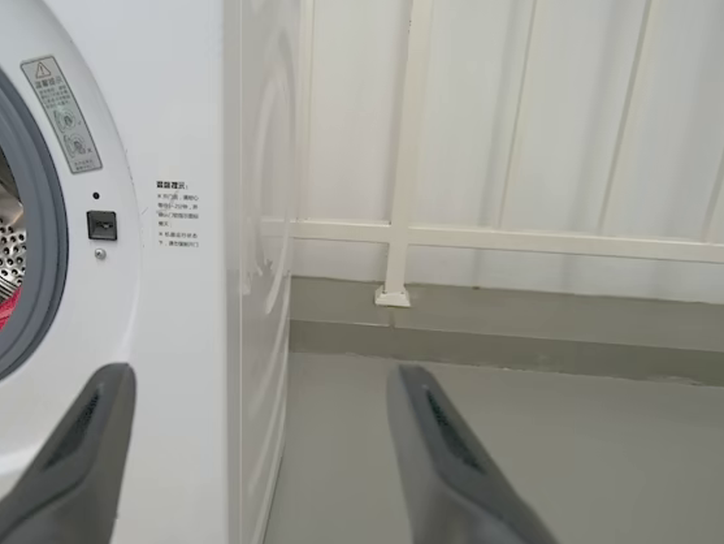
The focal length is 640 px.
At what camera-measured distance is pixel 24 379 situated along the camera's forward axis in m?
0.50

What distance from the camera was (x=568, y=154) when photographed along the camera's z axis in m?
1.47

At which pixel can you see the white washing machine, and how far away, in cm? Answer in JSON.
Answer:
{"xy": [190, 72], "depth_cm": 40.5}

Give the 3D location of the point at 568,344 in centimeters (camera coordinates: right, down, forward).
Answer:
(39.4, 14.5, 133.3)

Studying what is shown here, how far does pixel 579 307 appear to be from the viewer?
1.51 m

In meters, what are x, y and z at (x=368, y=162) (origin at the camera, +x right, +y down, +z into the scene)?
(0.006, -0.240, 1.470)

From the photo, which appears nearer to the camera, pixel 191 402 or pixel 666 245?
pixel 191 402

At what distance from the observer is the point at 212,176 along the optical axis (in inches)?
16.76

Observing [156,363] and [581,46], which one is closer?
[156,363]

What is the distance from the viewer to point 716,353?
1.32m

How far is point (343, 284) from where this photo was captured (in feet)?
5.12

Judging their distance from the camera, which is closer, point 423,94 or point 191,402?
point 191,402

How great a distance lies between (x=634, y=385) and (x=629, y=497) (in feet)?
1.27

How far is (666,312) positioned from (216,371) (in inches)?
50.57

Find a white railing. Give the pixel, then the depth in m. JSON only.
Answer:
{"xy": [645, 72], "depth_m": 1.302}

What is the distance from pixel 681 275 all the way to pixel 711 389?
1.106 ft

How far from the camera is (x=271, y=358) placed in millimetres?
733

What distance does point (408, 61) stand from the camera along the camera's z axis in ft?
4.23

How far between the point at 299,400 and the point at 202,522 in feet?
2.10
